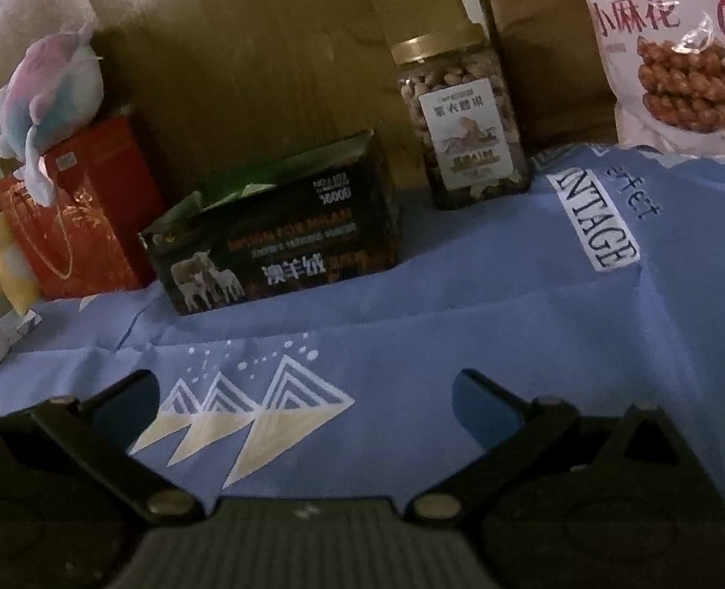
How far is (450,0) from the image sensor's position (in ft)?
1.229

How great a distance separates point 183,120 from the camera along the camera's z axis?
0.488m

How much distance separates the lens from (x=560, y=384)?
0.182m

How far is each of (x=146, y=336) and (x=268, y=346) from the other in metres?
0.139

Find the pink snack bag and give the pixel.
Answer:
(678, 18)

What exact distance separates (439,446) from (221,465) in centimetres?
10.9

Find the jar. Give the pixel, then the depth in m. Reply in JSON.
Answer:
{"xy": [460, 119], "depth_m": 0.349}

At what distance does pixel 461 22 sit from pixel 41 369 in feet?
1.818

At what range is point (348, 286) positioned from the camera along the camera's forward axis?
322 mm

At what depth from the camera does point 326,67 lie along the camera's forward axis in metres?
0.433

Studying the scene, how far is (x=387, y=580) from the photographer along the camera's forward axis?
0.045 meters

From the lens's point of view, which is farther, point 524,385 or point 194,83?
point 194,83

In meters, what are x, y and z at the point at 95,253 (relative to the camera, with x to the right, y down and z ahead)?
(-0.313, -0.045, 0.461)

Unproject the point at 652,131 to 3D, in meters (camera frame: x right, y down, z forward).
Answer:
(0.275, -0.142, 0.334)

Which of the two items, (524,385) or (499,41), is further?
(499,41)

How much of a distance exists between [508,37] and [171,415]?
0.437 metres

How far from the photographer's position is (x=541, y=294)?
0.237 meters

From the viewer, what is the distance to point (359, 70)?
0.431m

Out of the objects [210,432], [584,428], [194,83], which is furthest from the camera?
[194,83]
